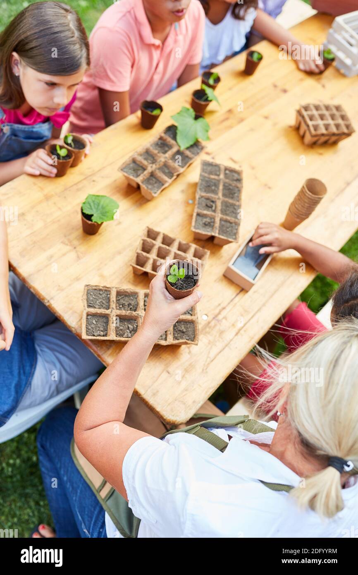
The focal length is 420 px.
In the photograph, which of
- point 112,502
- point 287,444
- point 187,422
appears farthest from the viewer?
point 187,422

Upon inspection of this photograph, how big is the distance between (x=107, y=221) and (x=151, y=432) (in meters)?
0.96

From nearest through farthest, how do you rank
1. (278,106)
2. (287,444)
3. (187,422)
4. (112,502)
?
1. (287,444)
2. (112,502)
3. (187,422)
4. (278,106)

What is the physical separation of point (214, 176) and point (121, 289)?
30.8 inches

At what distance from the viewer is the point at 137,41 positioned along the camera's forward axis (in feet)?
7.47

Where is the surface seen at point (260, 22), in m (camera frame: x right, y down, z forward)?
(0.57, -1.87, 2.94)

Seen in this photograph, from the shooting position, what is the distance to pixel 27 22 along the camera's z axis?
187 centimetres

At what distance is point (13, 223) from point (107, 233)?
1.33 feet

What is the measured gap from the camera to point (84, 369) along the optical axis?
199cm

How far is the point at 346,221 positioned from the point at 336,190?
20 cm

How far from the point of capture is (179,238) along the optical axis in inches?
74.7

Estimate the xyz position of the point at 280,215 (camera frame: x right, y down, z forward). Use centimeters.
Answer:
(52, -37, 211)

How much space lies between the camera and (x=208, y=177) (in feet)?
6.73

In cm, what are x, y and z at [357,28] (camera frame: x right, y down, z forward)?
(122, -178, 286)

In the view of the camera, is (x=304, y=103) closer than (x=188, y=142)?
No

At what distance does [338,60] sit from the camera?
2.77 metres

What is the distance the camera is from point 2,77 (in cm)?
199

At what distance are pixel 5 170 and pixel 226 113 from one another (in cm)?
125

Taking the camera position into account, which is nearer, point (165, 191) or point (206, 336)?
point (206, 336)

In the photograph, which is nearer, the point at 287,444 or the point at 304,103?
the point at 287,444

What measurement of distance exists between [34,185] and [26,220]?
197 millimetres

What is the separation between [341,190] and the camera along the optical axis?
7.48 feet

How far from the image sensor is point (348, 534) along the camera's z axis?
120cm
